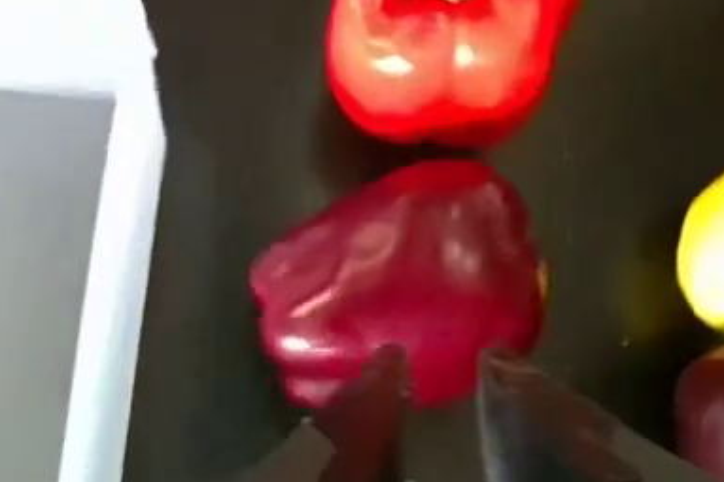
Operator here: in the gripper camera, should I jog up or down to aim at the red pepper at (448,19)?
Answer: Up
The maroon fruit at (401,293) sideways from the fingers: how far?
Answer: 0.9 cm to the left
Along the approach direction, how far must the gripper still advance to reach the maroon fruit at (401,293)?
Answer: About 5.5 cm
